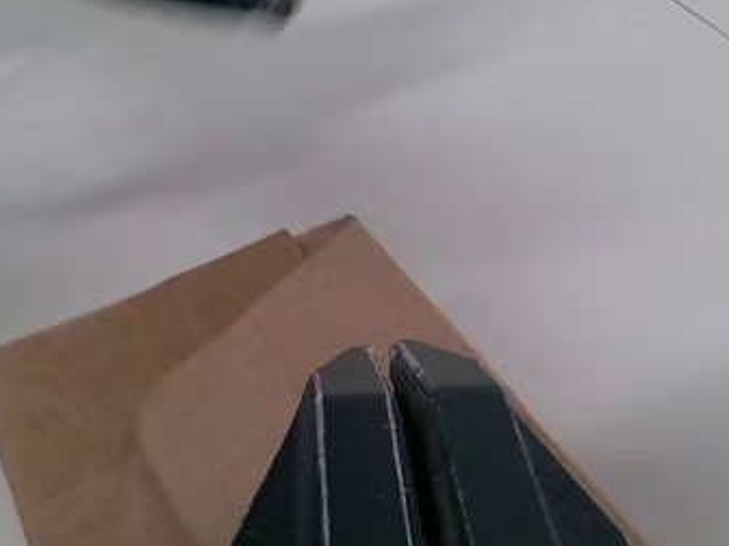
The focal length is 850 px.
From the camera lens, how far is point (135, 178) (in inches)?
9.59

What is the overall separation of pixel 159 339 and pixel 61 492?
25mm

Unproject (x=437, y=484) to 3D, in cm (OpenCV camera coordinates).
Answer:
(0.6, 1.7, 6.8)

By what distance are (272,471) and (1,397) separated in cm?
7.0

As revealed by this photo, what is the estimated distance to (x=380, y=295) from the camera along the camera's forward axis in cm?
13.2

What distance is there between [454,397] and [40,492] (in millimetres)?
64

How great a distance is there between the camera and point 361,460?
0.227ft

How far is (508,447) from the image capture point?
72 mm

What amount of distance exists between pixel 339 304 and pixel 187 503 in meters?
0.041

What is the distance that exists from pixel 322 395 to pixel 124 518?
0.137 ft

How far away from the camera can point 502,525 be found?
64 millimetres

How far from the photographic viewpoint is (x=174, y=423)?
0.350 ft

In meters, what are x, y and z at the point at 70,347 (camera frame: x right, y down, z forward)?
(-0.042, 0.011, 0.120)

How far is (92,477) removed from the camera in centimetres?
10.9

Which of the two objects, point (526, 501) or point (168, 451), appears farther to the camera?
point (168, 451)

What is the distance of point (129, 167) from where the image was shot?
24.8cm

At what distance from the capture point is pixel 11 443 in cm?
11.7

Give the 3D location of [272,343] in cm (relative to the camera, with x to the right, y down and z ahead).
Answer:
(-1.3, 1.0, 12.0)
